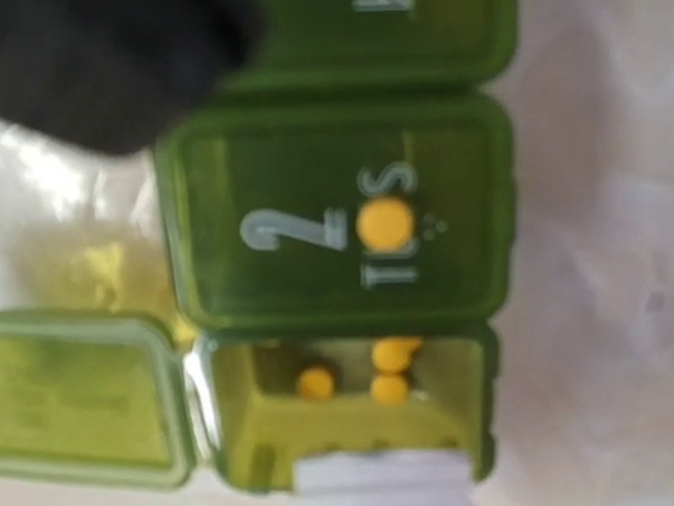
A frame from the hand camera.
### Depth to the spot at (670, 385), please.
0.122 m

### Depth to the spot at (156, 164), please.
0.086 m

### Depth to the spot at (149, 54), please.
0.031 m

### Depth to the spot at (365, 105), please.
0.081 m

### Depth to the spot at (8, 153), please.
0.113 m

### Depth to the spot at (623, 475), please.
0.130 m

